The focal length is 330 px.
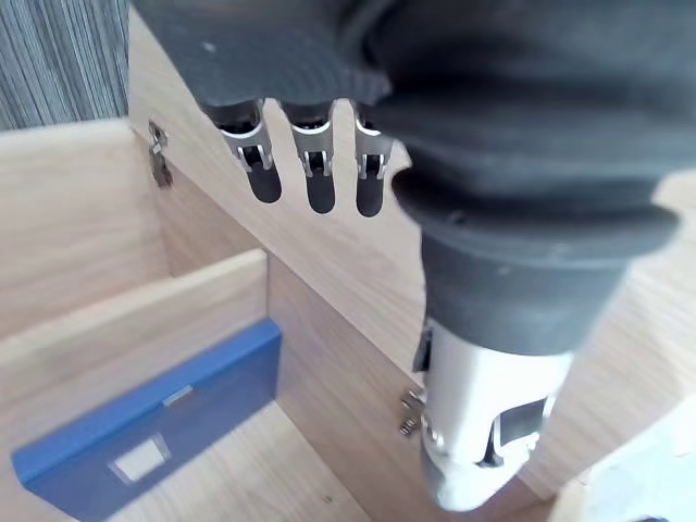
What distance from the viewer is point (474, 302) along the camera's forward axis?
3.00 inches

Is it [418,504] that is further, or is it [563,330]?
[418,504]

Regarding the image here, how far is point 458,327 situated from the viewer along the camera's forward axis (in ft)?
0.275

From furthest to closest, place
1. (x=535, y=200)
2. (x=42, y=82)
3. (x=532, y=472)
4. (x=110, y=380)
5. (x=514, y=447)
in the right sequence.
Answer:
(x=42, y=82)
(x=110, y=380)
(x=532, y=472)
(x=514, y=447)
(x=535, y=200)

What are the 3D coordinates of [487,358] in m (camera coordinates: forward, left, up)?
(0.084, -0.033, -0.022)

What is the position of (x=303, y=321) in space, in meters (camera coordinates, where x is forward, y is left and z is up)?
(0.405, 0.066, -0.062)

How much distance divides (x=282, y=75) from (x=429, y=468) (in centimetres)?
13.2

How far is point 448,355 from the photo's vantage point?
91 millimetres

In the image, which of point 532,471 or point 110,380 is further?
point 110,380

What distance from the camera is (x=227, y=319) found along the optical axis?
41.8cm

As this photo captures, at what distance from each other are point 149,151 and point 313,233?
38.5 centimetres

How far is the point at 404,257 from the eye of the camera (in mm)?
272

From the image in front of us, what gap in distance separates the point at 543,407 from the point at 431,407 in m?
0.033

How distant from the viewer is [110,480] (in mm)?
381

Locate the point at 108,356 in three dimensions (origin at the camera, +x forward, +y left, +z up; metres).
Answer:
(0.320, 0.242, -0.083)

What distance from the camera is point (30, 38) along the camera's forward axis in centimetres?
46.9

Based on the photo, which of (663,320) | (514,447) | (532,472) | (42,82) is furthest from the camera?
(42,82)

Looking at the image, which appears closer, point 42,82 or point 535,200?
point 535,200

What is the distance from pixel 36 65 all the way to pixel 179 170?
27.8 cm

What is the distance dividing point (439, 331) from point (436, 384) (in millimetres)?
21

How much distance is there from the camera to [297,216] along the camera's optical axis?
1.130ft

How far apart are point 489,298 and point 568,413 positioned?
20.3cm

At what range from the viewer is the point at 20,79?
0.485 meters
